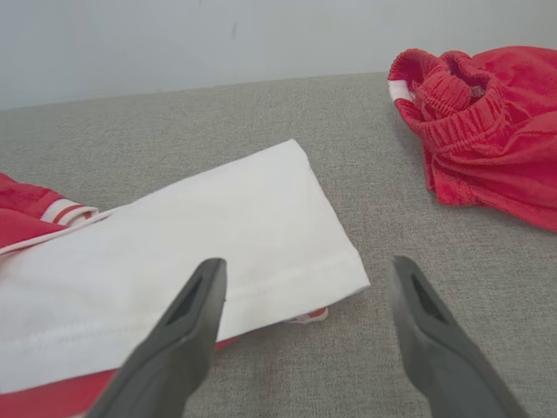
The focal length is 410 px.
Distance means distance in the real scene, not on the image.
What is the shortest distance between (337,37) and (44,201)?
38.8 centimetres

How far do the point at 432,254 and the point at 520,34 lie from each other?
0.42 metres

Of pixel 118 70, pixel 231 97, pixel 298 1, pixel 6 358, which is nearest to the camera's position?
pixel 6 358

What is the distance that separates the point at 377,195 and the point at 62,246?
15.4cm

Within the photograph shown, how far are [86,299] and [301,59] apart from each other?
43.7 centimetres

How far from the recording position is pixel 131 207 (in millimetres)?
178

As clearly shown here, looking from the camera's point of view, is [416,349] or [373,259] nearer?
[416,349]

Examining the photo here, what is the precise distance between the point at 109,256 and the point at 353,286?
0.09 meters

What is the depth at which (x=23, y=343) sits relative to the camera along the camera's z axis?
0.14m

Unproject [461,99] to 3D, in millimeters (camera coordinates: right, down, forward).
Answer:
(90, -54, 193)

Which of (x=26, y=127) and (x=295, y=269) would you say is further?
(x=26, y=127)

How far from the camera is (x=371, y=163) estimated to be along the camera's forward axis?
25.0 centimetres

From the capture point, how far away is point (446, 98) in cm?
19.4

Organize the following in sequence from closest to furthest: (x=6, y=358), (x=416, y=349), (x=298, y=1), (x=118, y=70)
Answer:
1. (x=416, y=349)
2. (x=6, y=358)
3. (x=298, y=1)
4. (x=118, y=70)

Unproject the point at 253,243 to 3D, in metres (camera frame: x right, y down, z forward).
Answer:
(-0.010, 0.014, 0.164)

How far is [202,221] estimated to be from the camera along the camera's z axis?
16.9cm

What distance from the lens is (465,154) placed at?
0.19m

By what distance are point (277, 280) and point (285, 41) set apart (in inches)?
16.44

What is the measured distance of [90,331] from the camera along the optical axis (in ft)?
0.48

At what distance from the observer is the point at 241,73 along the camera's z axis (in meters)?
0.53

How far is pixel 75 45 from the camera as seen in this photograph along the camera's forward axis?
1.728ft

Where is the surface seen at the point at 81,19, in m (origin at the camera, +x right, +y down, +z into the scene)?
(-0.231, -0.223, 0.506)

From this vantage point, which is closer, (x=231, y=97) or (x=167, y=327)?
(x=167, y=327)
